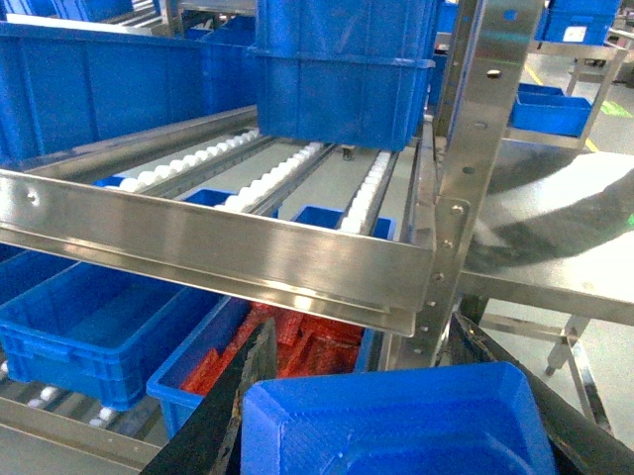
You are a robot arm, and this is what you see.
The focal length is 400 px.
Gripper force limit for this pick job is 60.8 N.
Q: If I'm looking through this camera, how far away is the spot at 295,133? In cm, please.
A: 84.2 cm
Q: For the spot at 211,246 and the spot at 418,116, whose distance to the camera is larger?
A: the spot at 418,116
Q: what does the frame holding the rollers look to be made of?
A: Bare metal, likely stainless steel
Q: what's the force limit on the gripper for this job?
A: The gripper force limit is 60.8 N.
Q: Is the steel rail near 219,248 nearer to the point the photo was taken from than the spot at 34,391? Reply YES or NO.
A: YES
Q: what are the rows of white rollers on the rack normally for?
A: They let bins or boxes roll along the rack with little effort.
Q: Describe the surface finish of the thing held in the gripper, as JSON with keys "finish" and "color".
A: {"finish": "smooth and glossy", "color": "blue"}
